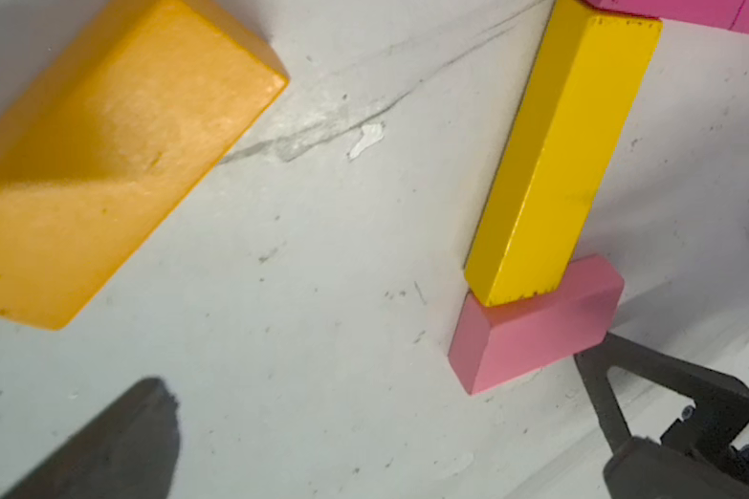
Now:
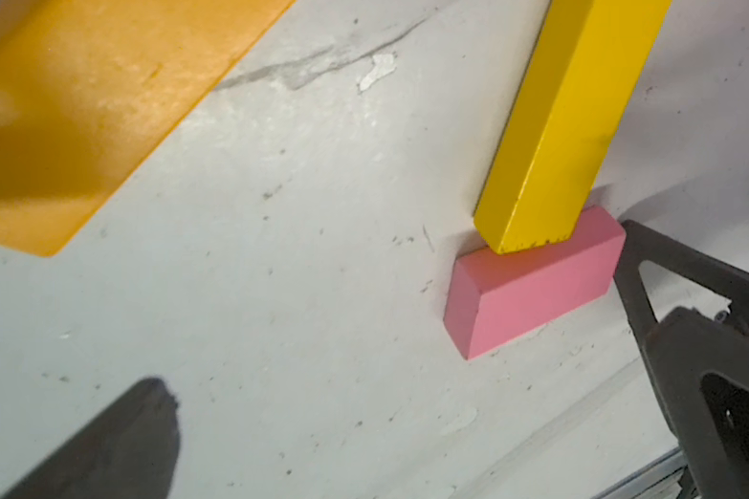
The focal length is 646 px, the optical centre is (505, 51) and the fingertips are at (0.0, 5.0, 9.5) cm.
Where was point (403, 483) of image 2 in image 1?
out of view
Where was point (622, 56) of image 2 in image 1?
[601, 120]
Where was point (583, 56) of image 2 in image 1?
[562, 121]
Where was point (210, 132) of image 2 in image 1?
[209, 204]
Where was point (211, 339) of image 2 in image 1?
[212, 395]
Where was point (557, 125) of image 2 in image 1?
[540, 185]
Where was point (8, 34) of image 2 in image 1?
[23, 132]
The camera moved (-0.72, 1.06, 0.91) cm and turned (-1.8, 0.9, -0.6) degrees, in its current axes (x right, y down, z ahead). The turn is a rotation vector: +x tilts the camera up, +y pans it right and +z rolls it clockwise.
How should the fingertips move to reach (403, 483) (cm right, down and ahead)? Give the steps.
Match in image 1: out of view, so can't triangulate
Depth by eye ≈ 24.0 cm
Right of the camera ≈ -3.8 cm
Down from the camera ≈ 15.1 cm
Offset = (right, down, depth) - fingertips = (-3.8, 15.1, 24.0) - (0.0, 5.0, 9.5) = (-3.8, 10.1, 14.5) cm
Between the fingers? no
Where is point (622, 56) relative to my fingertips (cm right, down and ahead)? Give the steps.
Match in image 1: (601, 120)
Lens distortion: small, but non-square pixels can throw off triangulation
Depth by eye ≈ 17.1 cm
Right of the camera = (x - centre x) · depth / focal length = (622 - 505) · 17.1 / 646 = 3.1 cm
Down from the camera = (y - centre y) · depth / focal length = (56 - 51) · 17.1 / 646 = 0.1 cm
Offset = (right, down, depth) - fingertips = (3.1, 0.1, 17.1) - (0.0, 5.0, 9.5) = (3.1, -4.9, 7.6) cm
Between the fingers? no
